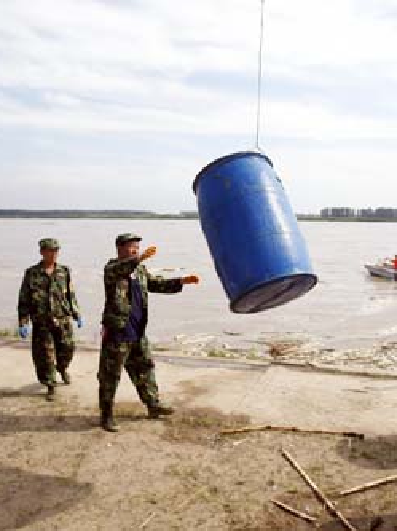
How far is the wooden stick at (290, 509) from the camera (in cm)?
375.7
